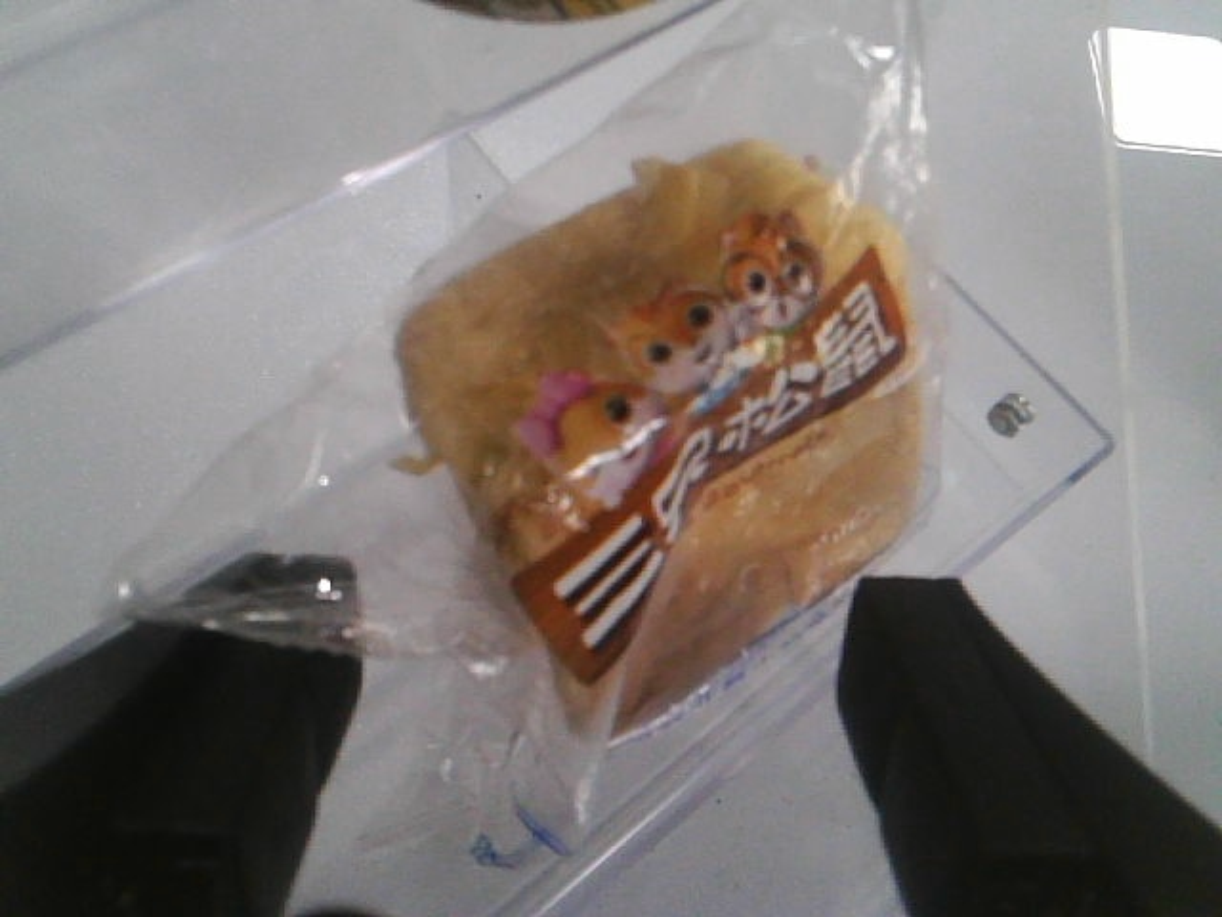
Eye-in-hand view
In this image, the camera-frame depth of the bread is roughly 12.3 centimetres.
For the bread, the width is 7.4 centimetres.
